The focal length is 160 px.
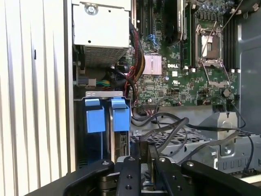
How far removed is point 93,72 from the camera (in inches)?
12.49

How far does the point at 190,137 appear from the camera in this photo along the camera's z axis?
0.327m

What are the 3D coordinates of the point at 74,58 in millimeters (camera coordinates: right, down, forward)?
(-67, -50, 196)

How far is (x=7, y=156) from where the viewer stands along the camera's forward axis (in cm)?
30.0

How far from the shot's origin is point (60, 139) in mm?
327

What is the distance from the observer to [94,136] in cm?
24.3

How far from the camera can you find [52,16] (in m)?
0.318

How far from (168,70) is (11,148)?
35.4 centimetres

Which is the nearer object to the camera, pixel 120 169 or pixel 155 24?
pixel 120 169

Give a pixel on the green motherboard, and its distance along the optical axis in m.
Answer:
(163, 87), 0.362 m

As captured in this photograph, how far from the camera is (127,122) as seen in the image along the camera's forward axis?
0.647 feet

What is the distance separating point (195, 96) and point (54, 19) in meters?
0.353

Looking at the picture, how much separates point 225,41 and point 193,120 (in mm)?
215

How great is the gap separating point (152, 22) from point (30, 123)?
12.79 inches

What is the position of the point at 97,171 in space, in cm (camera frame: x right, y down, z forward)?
(-1.9, 4.3, 9.6)

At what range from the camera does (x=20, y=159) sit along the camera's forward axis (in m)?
0.306

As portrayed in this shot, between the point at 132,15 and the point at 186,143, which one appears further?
the point at 132,15

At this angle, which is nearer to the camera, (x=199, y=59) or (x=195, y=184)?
(x=195, y=184)
